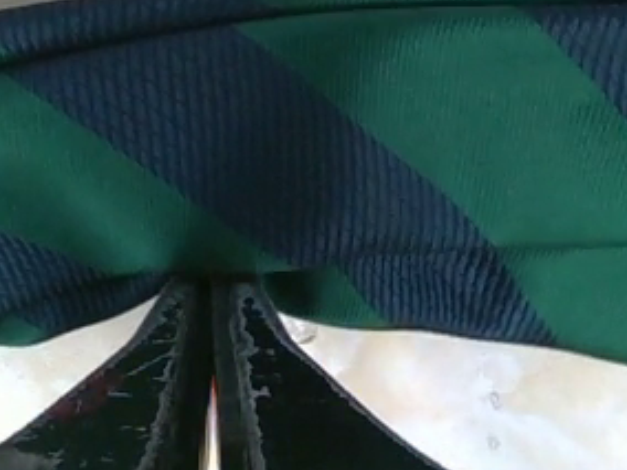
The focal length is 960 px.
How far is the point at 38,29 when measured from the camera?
0.123 m

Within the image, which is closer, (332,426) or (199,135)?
(332,426)

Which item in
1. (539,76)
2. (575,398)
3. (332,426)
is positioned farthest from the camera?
(575,398)

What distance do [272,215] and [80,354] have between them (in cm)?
4.8

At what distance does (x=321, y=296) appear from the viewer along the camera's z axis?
5.64 inches

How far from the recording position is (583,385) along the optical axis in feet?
0.526

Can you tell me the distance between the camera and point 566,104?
0.410ft

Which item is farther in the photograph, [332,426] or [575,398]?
[575,398]

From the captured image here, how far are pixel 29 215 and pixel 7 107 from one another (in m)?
0.016

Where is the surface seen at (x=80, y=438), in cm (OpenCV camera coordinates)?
(-2.0, 1.7, 8.1)

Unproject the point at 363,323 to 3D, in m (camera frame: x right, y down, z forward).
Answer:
(0.007, 0.013, 0.145)

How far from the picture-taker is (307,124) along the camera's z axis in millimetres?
126

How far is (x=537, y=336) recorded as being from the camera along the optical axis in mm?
144

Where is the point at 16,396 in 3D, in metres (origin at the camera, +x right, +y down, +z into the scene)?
(-0.051, 0.027, 0.162)

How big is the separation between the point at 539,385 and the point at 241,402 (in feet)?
0.269

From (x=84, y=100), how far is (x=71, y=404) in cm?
4.9

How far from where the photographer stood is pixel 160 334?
0.360 ft

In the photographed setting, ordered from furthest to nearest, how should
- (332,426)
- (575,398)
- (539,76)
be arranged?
(575,398) > (539,76) > (332,426)

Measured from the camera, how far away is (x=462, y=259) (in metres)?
0.139

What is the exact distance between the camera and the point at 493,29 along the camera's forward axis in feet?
0.399

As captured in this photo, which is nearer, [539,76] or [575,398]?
[539,76]

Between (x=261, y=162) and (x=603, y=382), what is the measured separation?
0.071 m
